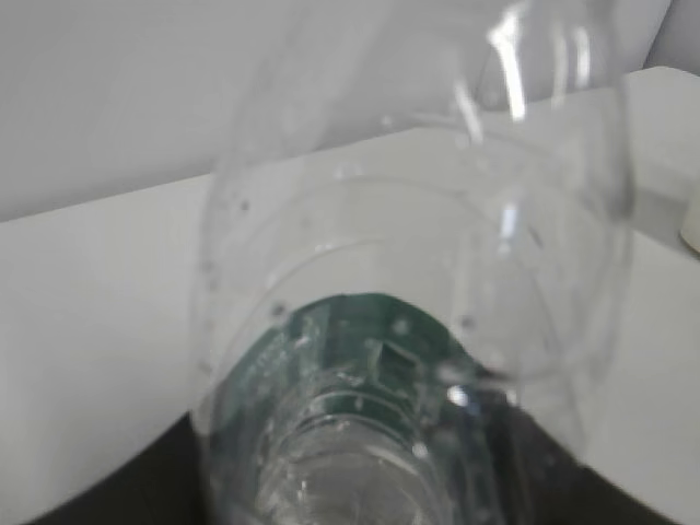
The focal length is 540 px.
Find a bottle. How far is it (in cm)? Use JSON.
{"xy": [413, 259], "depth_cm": 27.7}
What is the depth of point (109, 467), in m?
0.16
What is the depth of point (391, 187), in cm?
33.7
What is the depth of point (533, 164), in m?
0.40
